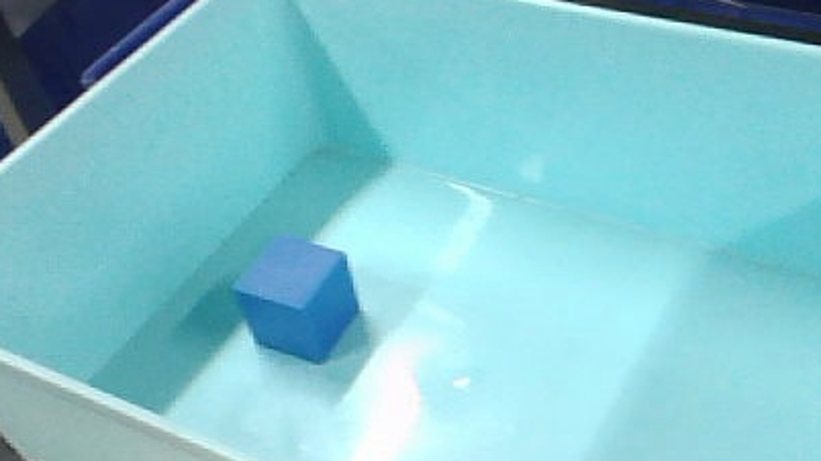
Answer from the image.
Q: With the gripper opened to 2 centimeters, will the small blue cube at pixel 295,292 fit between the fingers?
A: No
